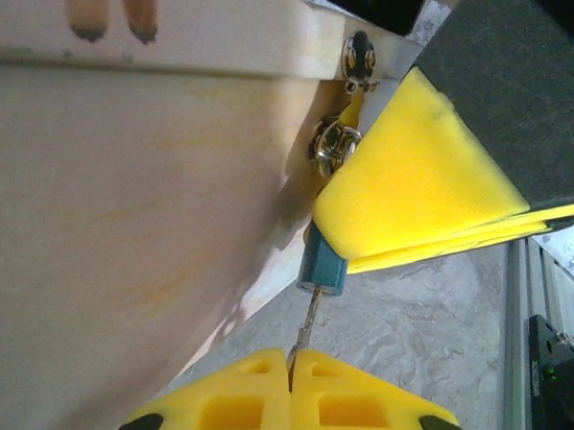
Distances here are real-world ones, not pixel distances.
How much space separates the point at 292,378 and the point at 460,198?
44mm

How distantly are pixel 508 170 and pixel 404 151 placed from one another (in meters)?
0.02

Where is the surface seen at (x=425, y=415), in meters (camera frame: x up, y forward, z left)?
(-0.031, 0.063, -0.022)

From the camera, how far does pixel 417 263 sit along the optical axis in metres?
0.39

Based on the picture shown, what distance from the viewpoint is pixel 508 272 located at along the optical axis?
504mm

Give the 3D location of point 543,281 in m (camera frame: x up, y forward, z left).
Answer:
(-0.086, 0.535, -0.334)

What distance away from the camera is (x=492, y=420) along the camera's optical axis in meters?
0.30

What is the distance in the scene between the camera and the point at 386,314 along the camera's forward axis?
309 mm

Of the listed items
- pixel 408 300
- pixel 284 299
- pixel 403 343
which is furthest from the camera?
pixel 408 300

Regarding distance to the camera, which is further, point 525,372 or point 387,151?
point 525,372

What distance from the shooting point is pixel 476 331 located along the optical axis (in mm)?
372

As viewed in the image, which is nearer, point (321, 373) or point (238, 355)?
point (321, 373)

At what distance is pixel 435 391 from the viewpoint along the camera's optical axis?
0.29 m

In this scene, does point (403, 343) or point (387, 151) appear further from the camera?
point (403, 343)

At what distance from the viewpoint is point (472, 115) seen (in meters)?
0.06

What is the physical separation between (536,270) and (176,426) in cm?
60.2

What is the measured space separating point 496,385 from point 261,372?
32.8 centimetres

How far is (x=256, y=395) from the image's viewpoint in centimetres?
7.1

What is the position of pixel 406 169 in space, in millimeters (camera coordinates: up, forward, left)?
(8, 70, -20)

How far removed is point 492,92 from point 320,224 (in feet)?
0.12

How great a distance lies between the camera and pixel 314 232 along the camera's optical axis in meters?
0.09

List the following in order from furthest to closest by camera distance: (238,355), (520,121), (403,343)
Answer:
(403,343)
(238,355)
(520,121)
